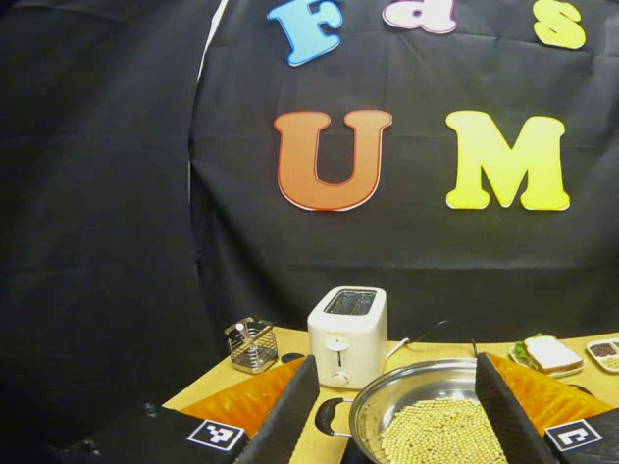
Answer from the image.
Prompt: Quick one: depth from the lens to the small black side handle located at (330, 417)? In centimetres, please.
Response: The small black side handle located at (330, 417) sits about 42.3 cm away.

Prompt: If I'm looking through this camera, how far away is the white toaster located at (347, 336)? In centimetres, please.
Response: Somewhere near 48.4 cm.

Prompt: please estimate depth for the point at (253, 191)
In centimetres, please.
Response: It's roughly 86.9 cm from the lens.

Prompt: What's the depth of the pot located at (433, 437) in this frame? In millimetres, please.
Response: The depth is 293 mm.

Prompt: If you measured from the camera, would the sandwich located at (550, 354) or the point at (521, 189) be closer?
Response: The sandwich located at (550, 354) is nearer the lens.

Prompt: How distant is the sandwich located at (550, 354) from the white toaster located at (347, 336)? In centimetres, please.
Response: I'd say 42.8 cm.

